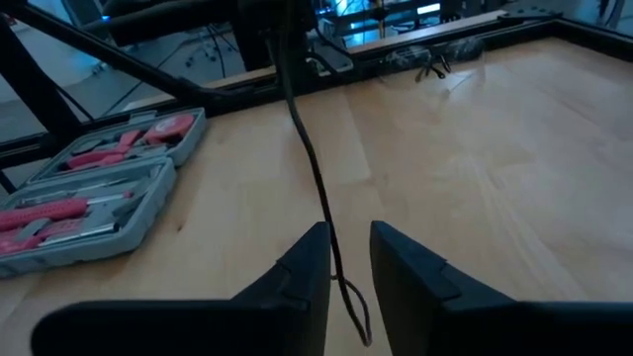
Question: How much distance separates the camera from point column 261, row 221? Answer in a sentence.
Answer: Point column 261, row 221 has a depth from the camera of 27.1 centimetres.

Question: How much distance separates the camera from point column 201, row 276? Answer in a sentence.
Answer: Point column 201, row 276 has a depth from the camera of 23.7 centimetres.

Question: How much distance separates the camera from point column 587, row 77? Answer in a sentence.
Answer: Point column 587, row 77 has a depth from the camera of 33.6 centimetres.

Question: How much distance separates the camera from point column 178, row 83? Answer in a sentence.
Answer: Point column 178, row 83 has a depth from the camera of 44.8 centimetres.

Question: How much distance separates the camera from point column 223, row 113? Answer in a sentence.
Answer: Point column 223, row 113 has a depth from the camera of 47.4 centimetres.

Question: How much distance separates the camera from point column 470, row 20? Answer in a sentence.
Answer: Point column 470, row 20 has a depth from the camera of 54.4 centimetres.

